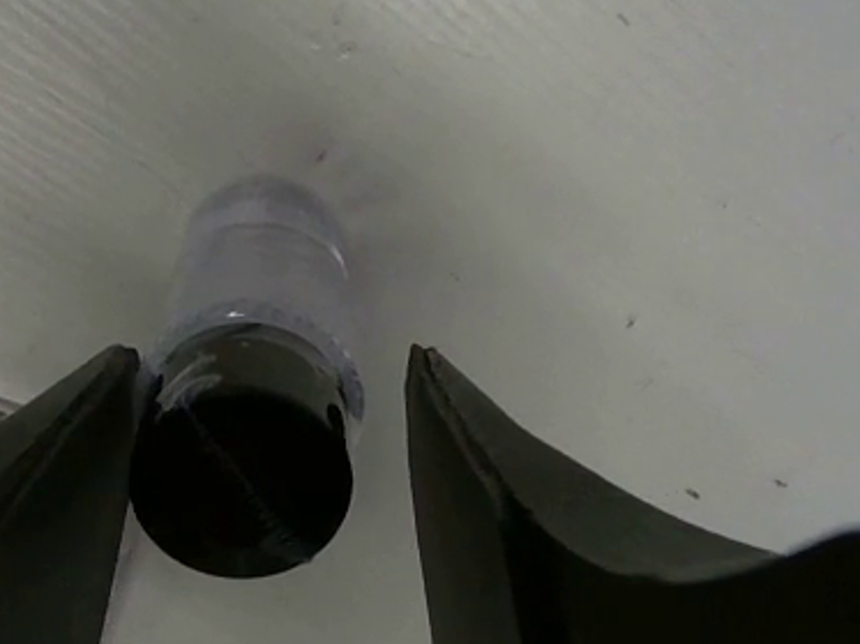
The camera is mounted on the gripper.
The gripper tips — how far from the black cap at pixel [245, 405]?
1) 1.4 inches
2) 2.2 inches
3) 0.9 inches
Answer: 1) 1.4 inches
